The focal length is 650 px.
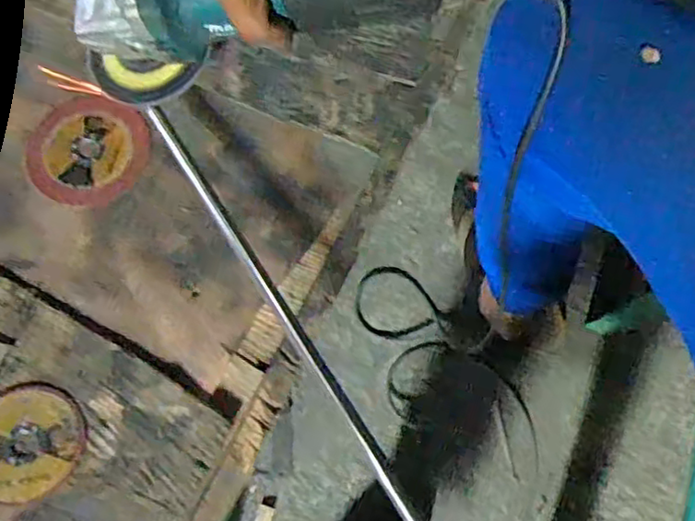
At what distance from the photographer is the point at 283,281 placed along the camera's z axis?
47.0 cm

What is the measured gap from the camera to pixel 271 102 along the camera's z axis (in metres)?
0.508

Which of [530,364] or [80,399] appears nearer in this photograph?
[80,399]

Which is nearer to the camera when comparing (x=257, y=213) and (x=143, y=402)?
(x=143, y=402)

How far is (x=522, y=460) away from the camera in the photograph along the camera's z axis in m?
0.803

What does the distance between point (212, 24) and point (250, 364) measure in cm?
22.4

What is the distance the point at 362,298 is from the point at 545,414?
0.894 ft

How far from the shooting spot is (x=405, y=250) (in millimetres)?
878

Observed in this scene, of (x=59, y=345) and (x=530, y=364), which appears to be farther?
(x=530, y=364)

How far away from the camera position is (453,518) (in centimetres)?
77.1

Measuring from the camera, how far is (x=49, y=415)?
0.419 meters

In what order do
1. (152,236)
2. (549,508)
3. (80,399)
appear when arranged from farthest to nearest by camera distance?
(549,508)
(152,236)
(80,399)

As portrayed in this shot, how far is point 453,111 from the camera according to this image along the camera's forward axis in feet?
2.978

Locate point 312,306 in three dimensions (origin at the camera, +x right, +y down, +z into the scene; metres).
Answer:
(-0.025, 0.033, 0.462)

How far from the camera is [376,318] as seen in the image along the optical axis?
85.0 centimetres

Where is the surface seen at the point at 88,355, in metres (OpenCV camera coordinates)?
(-0.174, 0.064, 0.439)

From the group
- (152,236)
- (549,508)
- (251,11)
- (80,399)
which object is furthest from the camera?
(549,508)

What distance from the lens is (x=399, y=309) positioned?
0.856 metres

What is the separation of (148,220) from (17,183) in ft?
0.334

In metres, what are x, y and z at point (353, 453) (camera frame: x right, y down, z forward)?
(0.007, 0.239, 0.806)

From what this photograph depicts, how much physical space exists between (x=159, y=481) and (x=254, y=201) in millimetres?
205

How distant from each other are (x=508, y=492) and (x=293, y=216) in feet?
1.623

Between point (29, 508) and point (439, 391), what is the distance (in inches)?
20.89
